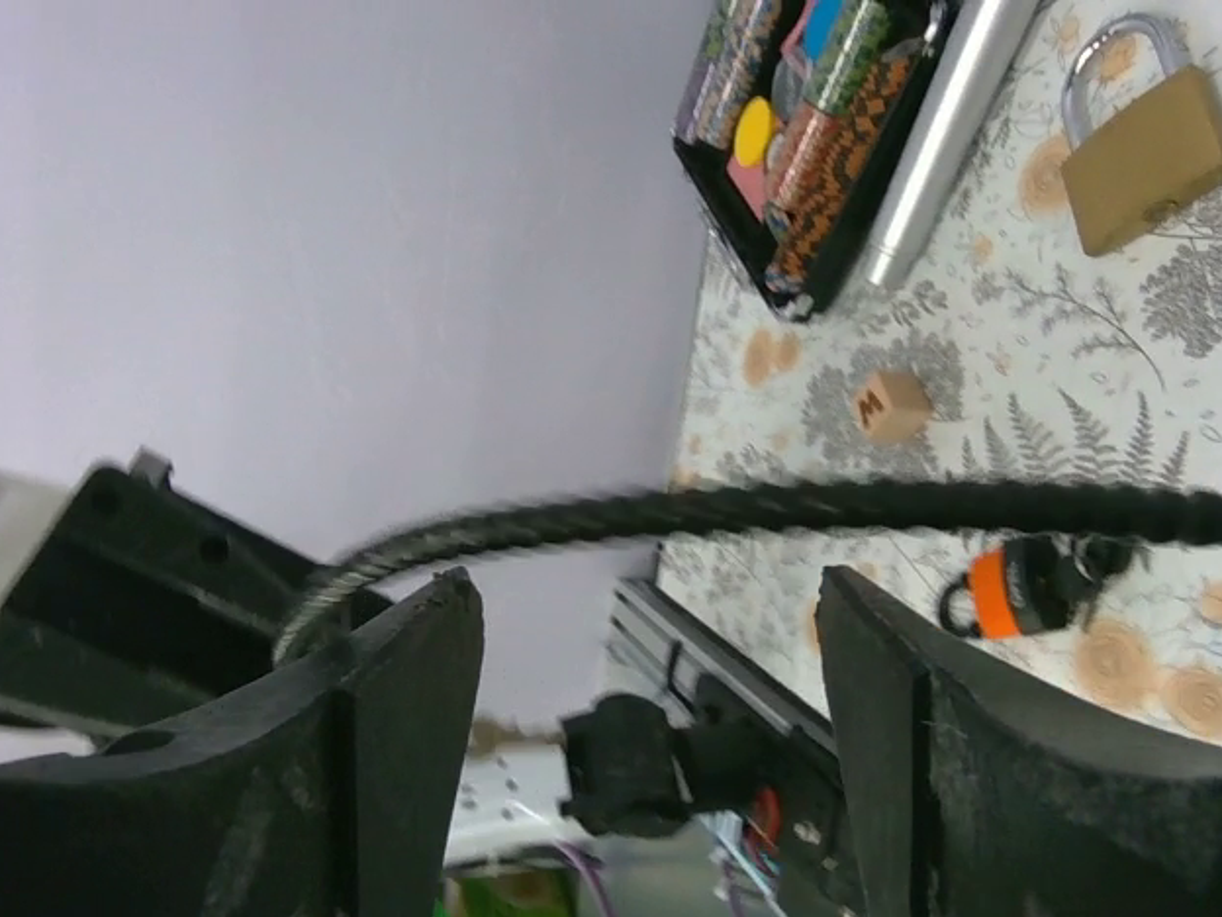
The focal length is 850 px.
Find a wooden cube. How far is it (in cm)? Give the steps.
Pixel: (892, 402)
Endpoints: (871, 374), (910, 438)
Size in the image = √((910 - 871)² + (438 - 374)²) = 75 px
Actual size ≈ 4.3 cm
Distance from the camera = focal length × actual size / size in the image = 850 × 4.3 / 75 = 48.7 cm
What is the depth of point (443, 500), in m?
0.808
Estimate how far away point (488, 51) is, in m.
0.741
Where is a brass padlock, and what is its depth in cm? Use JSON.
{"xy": [1156, 157], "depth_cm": 35.1}
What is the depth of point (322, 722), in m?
0.081
